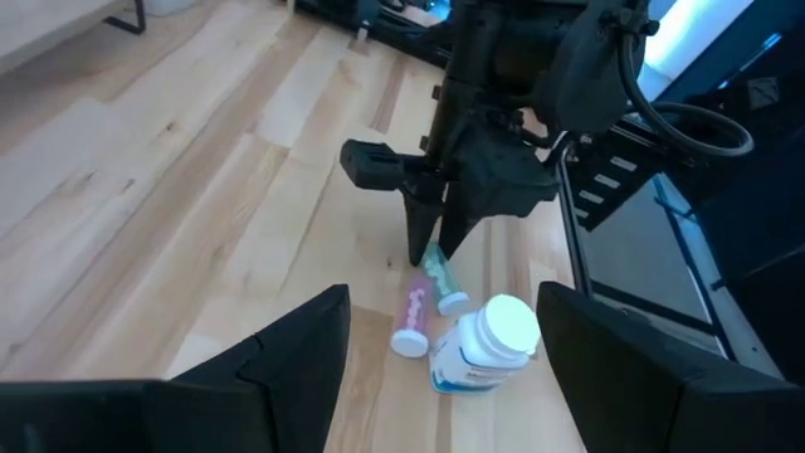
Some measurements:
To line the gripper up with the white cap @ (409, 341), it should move 0.8cm to the left and 12.2cm down.
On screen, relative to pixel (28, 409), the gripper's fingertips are higher.
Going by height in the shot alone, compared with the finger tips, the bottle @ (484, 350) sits lower.
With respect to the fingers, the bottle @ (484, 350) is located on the right.
